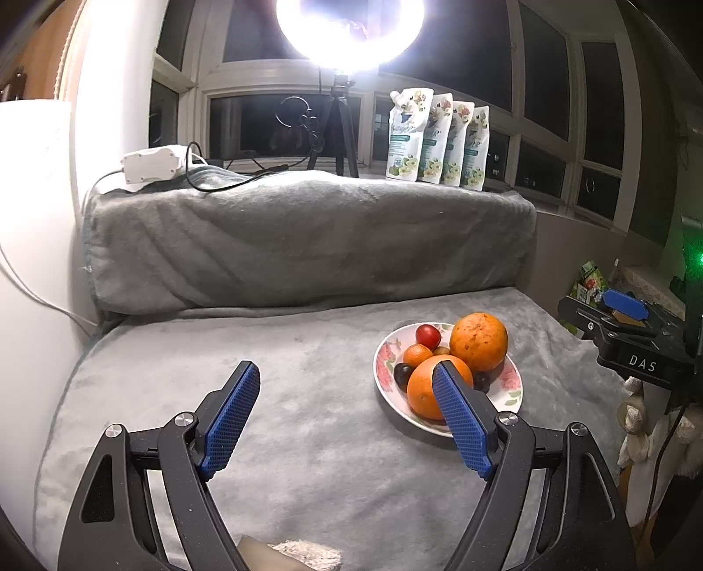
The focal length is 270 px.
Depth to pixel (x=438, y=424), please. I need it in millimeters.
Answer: 223 millimeters.
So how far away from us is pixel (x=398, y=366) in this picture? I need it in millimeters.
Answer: 279 millimeters.
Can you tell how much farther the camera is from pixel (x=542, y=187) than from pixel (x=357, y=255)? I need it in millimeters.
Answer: 957 millimeters.
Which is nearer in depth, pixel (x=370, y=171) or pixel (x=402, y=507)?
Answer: Pixel (x=402, y=507).
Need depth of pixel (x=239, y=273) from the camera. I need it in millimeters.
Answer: 357 millimeters.
